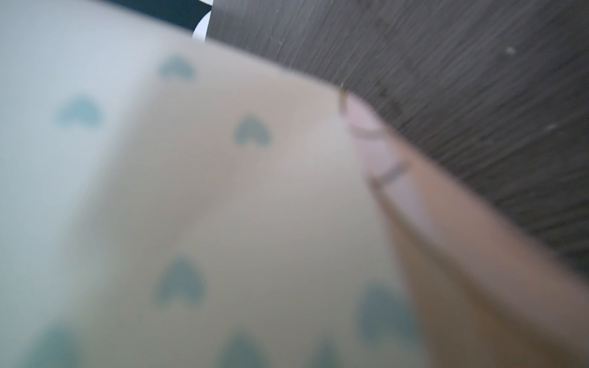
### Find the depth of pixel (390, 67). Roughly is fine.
87 mm

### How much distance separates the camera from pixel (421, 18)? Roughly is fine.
77 mm

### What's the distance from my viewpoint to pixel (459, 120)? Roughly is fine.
70 mm

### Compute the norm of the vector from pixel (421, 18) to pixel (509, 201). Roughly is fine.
67 mm

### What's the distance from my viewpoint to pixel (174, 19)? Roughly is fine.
275 mm

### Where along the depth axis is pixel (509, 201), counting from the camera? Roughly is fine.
63 mm

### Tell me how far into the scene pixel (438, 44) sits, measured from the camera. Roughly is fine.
73 mm

